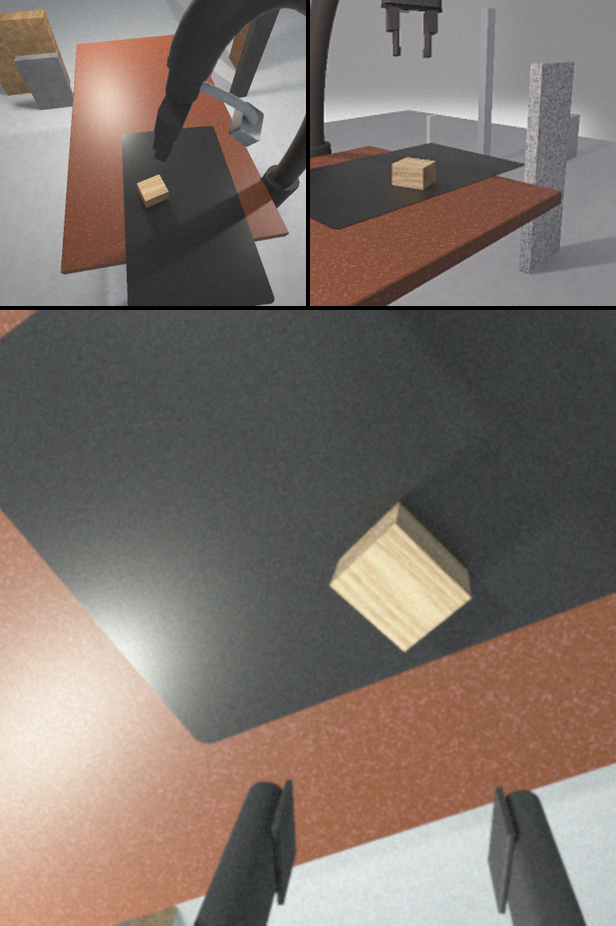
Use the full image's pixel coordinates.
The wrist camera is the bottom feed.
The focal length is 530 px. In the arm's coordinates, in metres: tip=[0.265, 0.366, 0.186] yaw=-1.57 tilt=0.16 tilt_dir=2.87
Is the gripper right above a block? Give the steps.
Block: pixel (402, 578)
Where the gripper would land: (414, 516)
Offset right in the image ≈ -0.005 m
Offset up in the image ≈ -0.026 m
Image right, in the arm's axes = (cos(yaw), sin(yaw)) = (cos(-1.57), sin(-1.57)) = (0.001, -1.000)
Image up, in the arm's axes = (-sin(yaw), cos(yaw)) = (1.000, 0.001)
Move = offset right * image right + offset up * image up = -0.005 * (0.001, -1.000) + (-0.026) * (1.000, 0.001) = (-0.026, 0.005) m
Target = tip + move = (0.265, 0.366) + (-0.026, 0.005) = (0.239, 0.371) m
Distance to move = sqrt((-0.026)^2 + 0.005^2) = 0.026 m
Lined up (within 0.02 m)? 0.026 >= 0.02, so no
